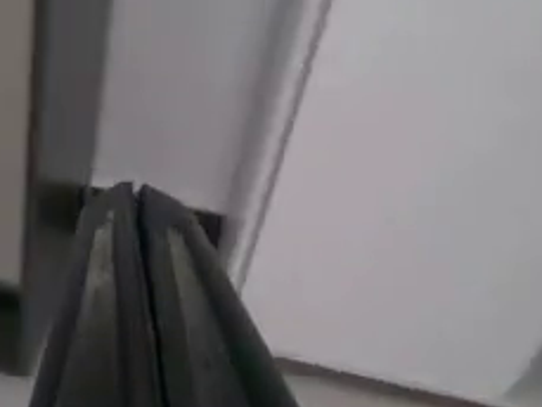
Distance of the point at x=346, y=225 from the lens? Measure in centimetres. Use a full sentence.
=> The depth of the point at x=346, y=225 is 60.7 centimetres.
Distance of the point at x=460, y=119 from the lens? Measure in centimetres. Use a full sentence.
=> The depth of the point at x=460, y=119 is 54.2 centimetres.
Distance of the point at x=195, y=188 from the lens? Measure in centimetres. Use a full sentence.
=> The depth of the point at x=195, y=188 is 90.0 centimetres.
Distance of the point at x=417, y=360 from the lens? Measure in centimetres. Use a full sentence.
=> The depth of the point at x=417, y=360 is 68.6 centimetres.
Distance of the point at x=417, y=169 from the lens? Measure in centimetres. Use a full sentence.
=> The depth of the point at x=417, y=169 is 57.0 centimetres.
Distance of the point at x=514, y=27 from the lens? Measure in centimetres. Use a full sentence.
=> The depth of the point at x=514, y=27 is 50.2 centimetres.
